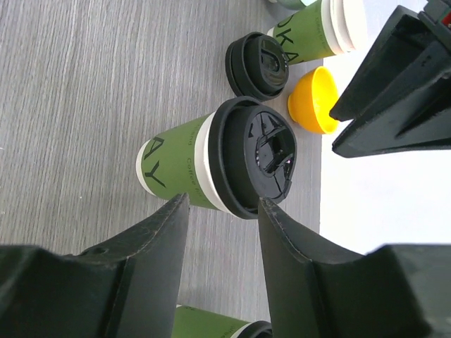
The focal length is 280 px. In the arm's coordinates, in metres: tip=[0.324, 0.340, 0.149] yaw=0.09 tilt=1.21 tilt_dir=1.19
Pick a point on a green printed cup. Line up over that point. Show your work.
Green printed cup: pixel (194, 323)
Where the gripper would land: (105, 200)
Offset right in the image ≈ 0.055 m
Offset up in the image ≈ -0.102 m
Image right, in the arm's axes = (cos(yaw), sin(yaw)) = (cos(0.09), sin(0.09)) = (0.996, 0.090)
Image up, in the arm's axes = (-sin(yaw), cos(yaw)) = (-0.090, 0.996)
Move = offset right × image right + offset up × image up = 0.055 × (0.996, 0.090) + (-0.102) × (-0.090, 0.996) = (0.064, -0.097) m
New position = tip + move = (0.324, 0.340) + (0.064, -0.097) = (0.388, 0.243) m
Distance to move = √(0.064² + (-0.097)²) = 0.116 m
Lined up before moving (within 0.02 m)? 0.116 ≥ 0.02, so no
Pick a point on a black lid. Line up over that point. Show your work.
Black lid: pixel (256, 58)
Where the gripper would land: (105, 200)
Offset right in the image ≈ 0.150 m
Offset up in the image ≈ 0.171 m
Image right, in the arm's axes = (cos(yaw), sin(yaw)) = (cos(0.09), sin(0.09)) = (0.996, 0.090)
Image up, in the arm's axes = (-sin(yaw), cos(yaw)) = (-0.090, 0.996)
Move = offset right × image right + offset up × image up = 0.150 × (0.996, 0.090) + 0.171 × (-0.090, 0.996) = (0.134, 0.184) m
New position = tip + move = (0.324, 0.340) + (0.134, 0.184) = (0.458, 0.524) m
Distance to move = √(0.134² + 0.184²) = 0.228 m
Lined up before moving (within 0.02 m)? 0.228 ≥ 0.02, so no
